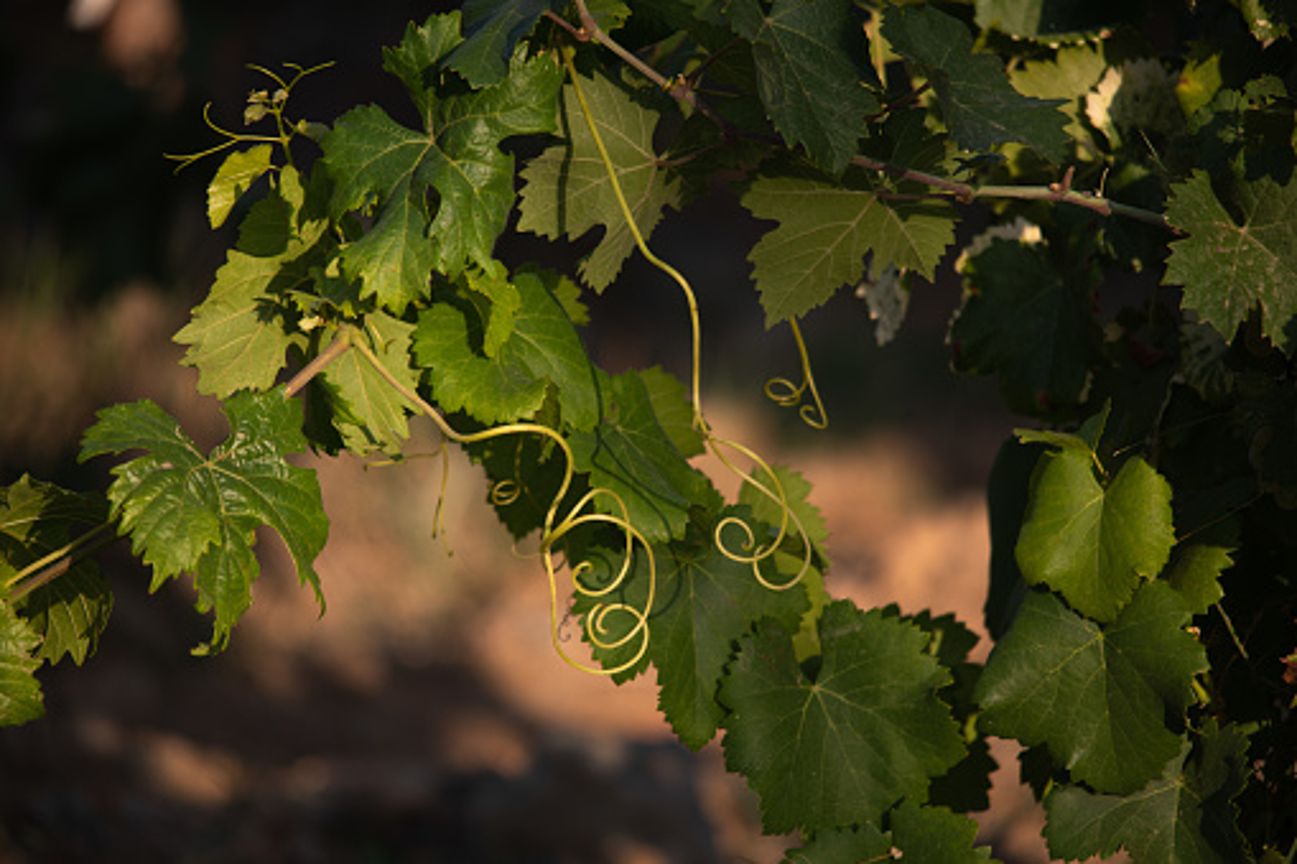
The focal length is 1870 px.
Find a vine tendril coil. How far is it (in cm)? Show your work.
Position in the image: (694, 378)
Edge pixels: (566, 47), (786, 587)
Size in the image = √((786 - 566)² + (587 - 47)²) = 583 px
Actual size ≈ 25.0 cm
Depth = focal length × actual size / size in the image = 1870 × 25.0 / 583 = 80.2 cm
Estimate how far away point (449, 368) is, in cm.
70.6
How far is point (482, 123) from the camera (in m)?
0.670
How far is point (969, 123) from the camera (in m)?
0.695
